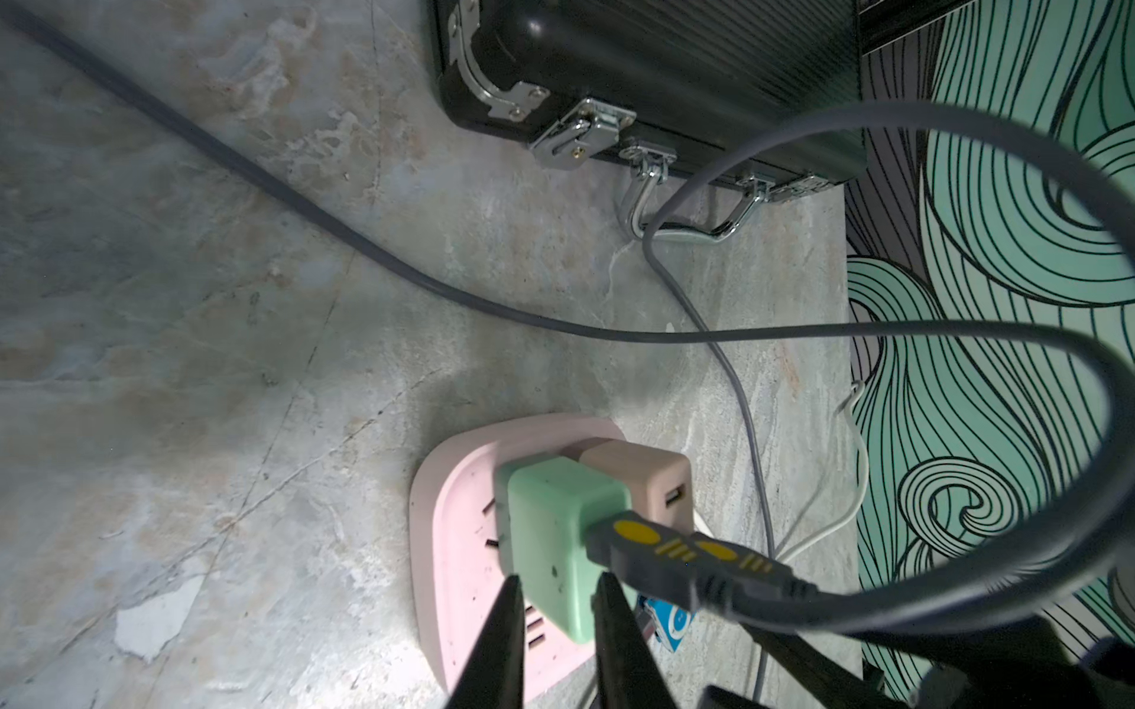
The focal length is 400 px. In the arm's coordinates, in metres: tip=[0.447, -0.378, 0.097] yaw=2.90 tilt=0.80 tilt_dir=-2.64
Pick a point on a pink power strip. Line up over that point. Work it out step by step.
Pink power strip: pixel (455, 559)
Going straight down, the gripper lands at: (466, 523)
Gap right in the image ≈ -0.003 m
Gap up in the image ≈ -0.011 m
Image right, in the arm's axes = (cos(yaw), sin(yaw)) = (cos(2.90), sin(2.90)) = (-0.971, 0.239)
Image up, in the arm's axes = (-sin(yaw), cos(yaw)) = (-0.239, -0.971)
Move = gap right * image right + gap up * image up = -0.003 * (-0.971, 0.239) + (-0.011) * (-0.239, -0.971) = (0.006, 0.010) m
New position = tip + move = (0.447, -0.378) + (0.006, 0.010) = (0.453, -0.368) m
Distance to move = sqrt(0.006^2 + 0.010^2) = 0.012 m
Lined up already (within 0.02 m)? 0.012 < 0.02, so yes
